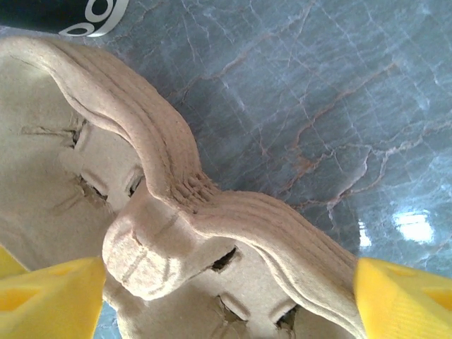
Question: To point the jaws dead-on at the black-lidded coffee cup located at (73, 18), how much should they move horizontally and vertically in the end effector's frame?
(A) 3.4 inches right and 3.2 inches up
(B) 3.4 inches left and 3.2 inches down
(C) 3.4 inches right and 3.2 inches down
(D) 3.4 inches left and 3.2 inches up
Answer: (D)

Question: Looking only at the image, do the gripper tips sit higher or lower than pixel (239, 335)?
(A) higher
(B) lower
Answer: (A)

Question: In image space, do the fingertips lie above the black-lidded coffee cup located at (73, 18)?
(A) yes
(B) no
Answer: (B)

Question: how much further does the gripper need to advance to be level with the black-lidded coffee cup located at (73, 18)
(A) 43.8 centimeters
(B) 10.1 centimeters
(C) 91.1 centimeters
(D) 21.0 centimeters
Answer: (B)

